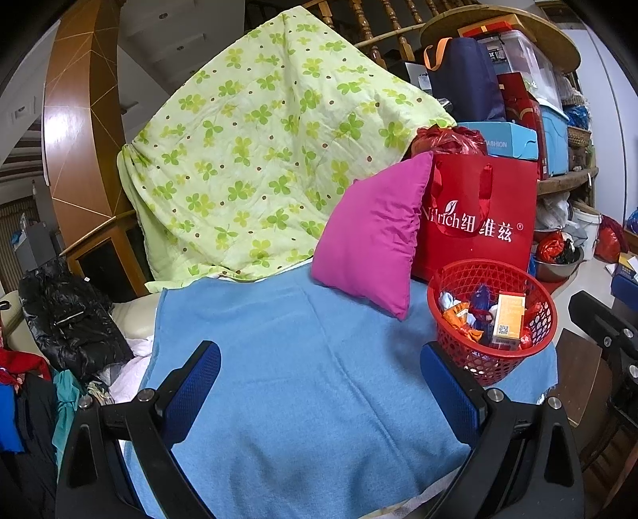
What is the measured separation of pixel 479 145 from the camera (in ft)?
1.612

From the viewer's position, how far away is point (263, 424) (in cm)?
35.7

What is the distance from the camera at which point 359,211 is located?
0.604 m

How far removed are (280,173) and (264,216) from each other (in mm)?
221

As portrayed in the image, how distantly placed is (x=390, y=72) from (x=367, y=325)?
1.548m

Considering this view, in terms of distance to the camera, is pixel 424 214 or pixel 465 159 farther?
pixel 424 214

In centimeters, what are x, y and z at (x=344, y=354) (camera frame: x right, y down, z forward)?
(5.3, 16.2, 46.8)

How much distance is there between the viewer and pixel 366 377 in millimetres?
404

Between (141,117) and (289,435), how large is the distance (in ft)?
14.606

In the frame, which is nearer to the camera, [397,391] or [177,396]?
[177,396]

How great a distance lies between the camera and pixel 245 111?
37.05 inches

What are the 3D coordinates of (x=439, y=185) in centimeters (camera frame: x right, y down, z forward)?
(28.2, -20.5, 49.1)

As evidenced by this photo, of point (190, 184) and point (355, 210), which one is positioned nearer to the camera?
point (355, 210)

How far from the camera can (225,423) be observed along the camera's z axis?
0.366m

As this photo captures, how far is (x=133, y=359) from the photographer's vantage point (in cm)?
60.5

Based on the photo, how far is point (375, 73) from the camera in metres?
0.721

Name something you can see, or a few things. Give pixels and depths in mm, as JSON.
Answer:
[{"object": "orange carton", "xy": [507, 319], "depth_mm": 269}, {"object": "blue cloth", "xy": [303, 359], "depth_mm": 483}, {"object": "red plastic basket", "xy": [471, 359], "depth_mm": 285}, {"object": "pink pillow", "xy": [371, 235], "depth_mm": 548}, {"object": "green clover quilt", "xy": [255, 151], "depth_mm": 1019}, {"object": "red paper bag", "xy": [479, 215], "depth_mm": 422}]

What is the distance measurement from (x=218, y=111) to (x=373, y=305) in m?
1.098
